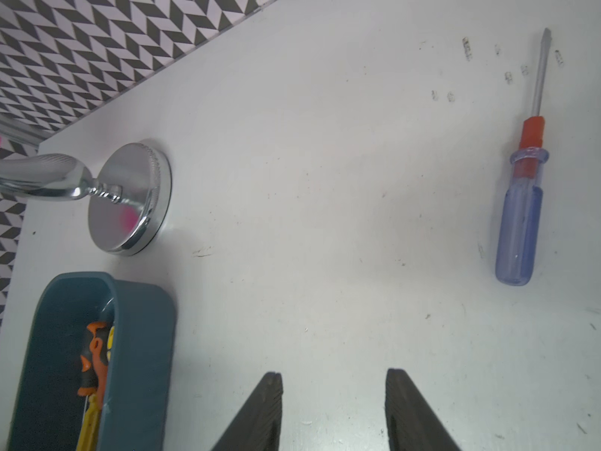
What's the depth to the spot at <190, 323>?
Options: 280 mm | 128 mm
280 mm
Checking: how far is the spot at <34, 417> from my camera right now?
Options: 79 mm | 188 mm | 291 mm | 122 mm
291 mm
Is the spot at <330, 370> more in the foreground than the spot at <509, 398>?
Options: Yes | No
No
Report the depth value at the spot at <95, 305>.
Options: 349 mm | 741 mm | 164 mm | 77 mm
349 mm
Give the depth of the spot at <533, 286> relative to the camera.
Options: 221 mm | 152 mm
152 mm
